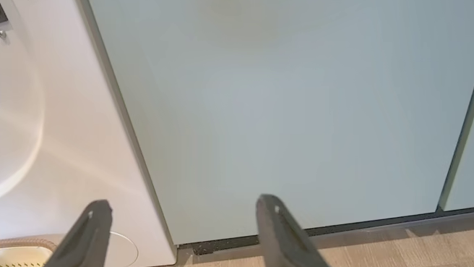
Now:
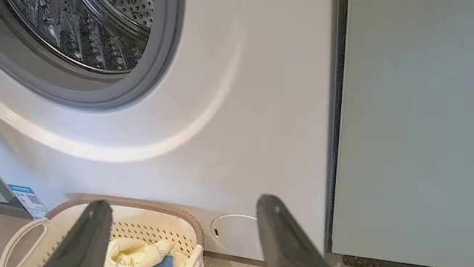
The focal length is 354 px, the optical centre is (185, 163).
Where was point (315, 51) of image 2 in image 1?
[96, 87]
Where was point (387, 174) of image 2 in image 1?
[183, 169]
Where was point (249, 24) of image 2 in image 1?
[42, 73]
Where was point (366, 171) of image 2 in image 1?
[169, 171]
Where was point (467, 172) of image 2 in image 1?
[232, 156]
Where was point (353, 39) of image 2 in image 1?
[118, 75]
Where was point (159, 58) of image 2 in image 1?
out of view
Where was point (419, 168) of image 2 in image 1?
[202, 160]
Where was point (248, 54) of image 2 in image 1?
[49, 96]
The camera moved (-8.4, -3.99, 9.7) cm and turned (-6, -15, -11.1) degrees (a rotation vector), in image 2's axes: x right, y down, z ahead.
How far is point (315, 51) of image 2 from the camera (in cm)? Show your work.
Match in image 1: (96, 87)
Lens distortion: small
Without the rotation = (96, 87) rotated by (6, 15, 11.1) degrees = (209, 43)
Shift in x = 209 - 315 = -106 px
Pixels from centre = 209 - 185 = 24 px
Depth = (focal length × move right - pixels from centre × move ahead) / shift = (354 × (-8.4) - 24 × 9.7) / (-106) = (-2973.6 - 232.8) / (-106) = -3206.4 / (-106) = 30.2 cm
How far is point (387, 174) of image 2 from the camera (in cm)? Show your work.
Match in image 1: (183, 169)
Lens distortion: small
Without the rotation = (183, 169) rotated by (6, 15, 11.1) degrees = (280, 140)
Shift in x = 280 - 387 = -107 px
Pixels from centre = 280 - 185 = 95 px
Depth = (focal length × move right - pixels from centre × move ahead) / shift = (354 × (-8.4) - 95 × 9.7) / (-107) = (-2973.6 - 921.5) / (-107) = -3895.1 / (-107) = 36.4 cm
